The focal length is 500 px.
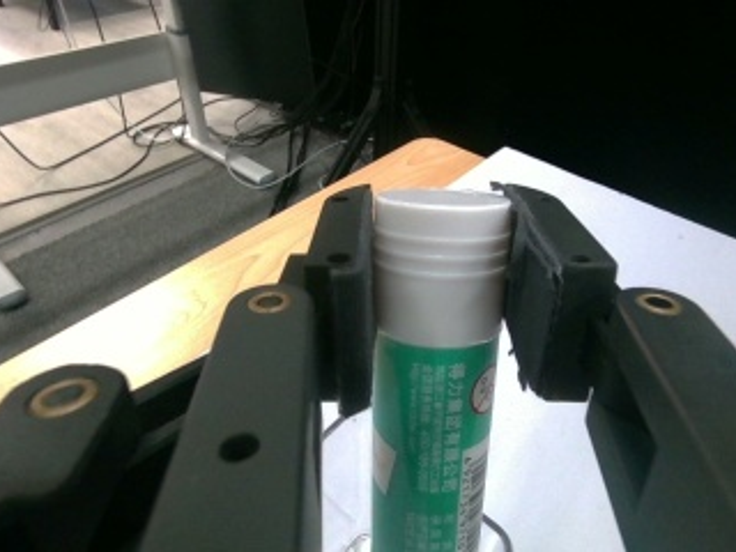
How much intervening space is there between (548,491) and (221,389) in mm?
225

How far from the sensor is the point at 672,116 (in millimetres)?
936

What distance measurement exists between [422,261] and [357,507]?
0.176 meters

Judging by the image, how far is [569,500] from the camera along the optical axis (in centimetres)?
23.5

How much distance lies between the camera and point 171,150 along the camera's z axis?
175.8cm

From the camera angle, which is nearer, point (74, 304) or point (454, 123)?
point (74, 304)

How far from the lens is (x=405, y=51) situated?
134.7 centimetres

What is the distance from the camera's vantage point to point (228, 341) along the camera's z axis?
71mm

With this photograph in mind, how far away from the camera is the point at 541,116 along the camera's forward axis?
1145 mm

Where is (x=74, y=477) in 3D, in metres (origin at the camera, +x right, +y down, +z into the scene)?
(-0.029, 0.020, 0.052)

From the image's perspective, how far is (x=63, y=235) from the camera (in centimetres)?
140.8

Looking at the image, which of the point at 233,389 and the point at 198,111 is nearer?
the point at 233,389

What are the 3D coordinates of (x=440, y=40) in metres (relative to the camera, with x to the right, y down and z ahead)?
(0.186, -0.601, 1.258)

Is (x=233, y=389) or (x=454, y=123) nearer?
(x=233, y=389)

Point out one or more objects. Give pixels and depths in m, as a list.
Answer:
- green glue stick (433,392): 0.102 m

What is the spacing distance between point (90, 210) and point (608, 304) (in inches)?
65.30

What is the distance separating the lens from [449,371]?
10.1 centimetres

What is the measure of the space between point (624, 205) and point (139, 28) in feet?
8.807
